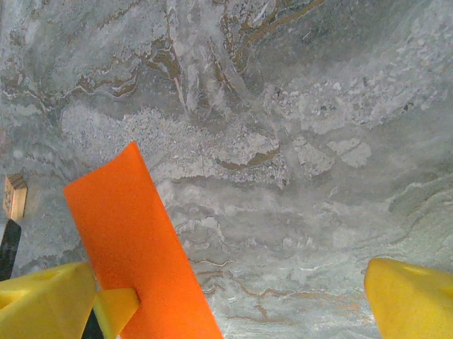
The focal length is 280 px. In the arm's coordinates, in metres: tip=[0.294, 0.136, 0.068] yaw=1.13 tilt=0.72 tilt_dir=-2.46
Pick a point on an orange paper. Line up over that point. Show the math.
Orange paper: pixel (129, 238)
Going straight down, the gripper lands at: (298, 228)
Gap right in the picture: about -0.139 m
Gap up in the picture: about -0.037 m
Picture right, in the arm's axes = (cos(yaw), sin(yaw)) = (cos(1.13), sin(1.13)) = (0.427, 0.904)
Picture up, in the arm's axes = (-sin(yaw), cos(yaw)) = (-0.904, 0.427)
Move = gap right * picture right + gap up * picture up = -0.139 * (0.427, 0.904) + (-0.037) * (-0.904, 0.427) = (-0.026, -0.141) m
Target = tip + move = (0.294, 0.136) + (-0.026, -0.141) = (0.268, -0.005) m
Length of the move = sqrt((-0.026)^2 + (-0.141)^2) = 0.143 m
Lined up already (within 0.02 m)? 0.143 >= 0.02, so no
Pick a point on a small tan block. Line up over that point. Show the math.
Small tan block: pixel (15, 197)
Going straight down, the gripper lands at: (298, 228)
Gap right in the picture: about -0.361 m
Gap up in the picture: about -0.031 m (as if seen from straight overhead; perspective puts the point's pixel above the landing spot)
Picture right, in the arm's axes = (cos(yaw), sin(yaw)) = (cos(1.13), sin(1.13)) = (0.427, 0.904)
Picture up, in the arm's axes = (-sin(yaw), cos(yaw)) = (-0.904, 0.427)
Move = gap right * picture right + gap up * picture up = -0.361 * (0.427, 0.904) + (-0.031) * (-0.904, 0.427) = (-0.126, -0.340) m
Target = tip + move = (0.294, 0.136) + (-0.126, -0.340) = (0.168, -0.204) m
Length of the move = sqrt((-0.126)^2 + (-0.340)^2) = 0.363 m
Lined up already (within 0.02 m)? 0.363 >= 0.02, so no
